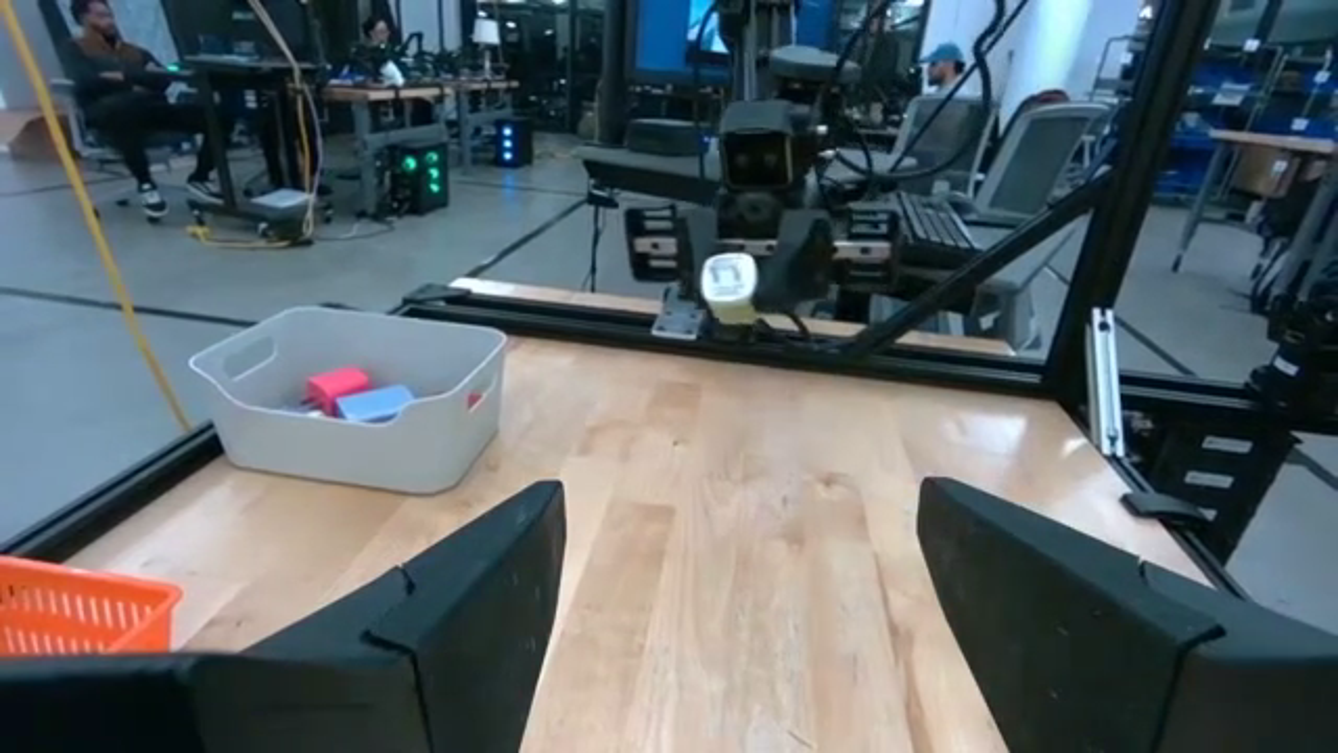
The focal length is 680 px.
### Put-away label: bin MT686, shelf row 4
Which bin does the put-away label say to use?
The label says bin MT686.

### How far from the camera would you say the charger @ (726, 283) is?
389 millimeters.

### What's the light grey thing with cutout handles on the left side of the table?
It's a plastic storage bin with a few small items inside.

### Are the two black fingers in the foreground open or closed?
Open, spread wide apart

### How wide does the hand have to open to take the charger @ (726, 283)?
31 millimeters.

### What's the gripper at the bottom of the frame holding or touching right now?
Nothing, there's only empty space between its fingers.

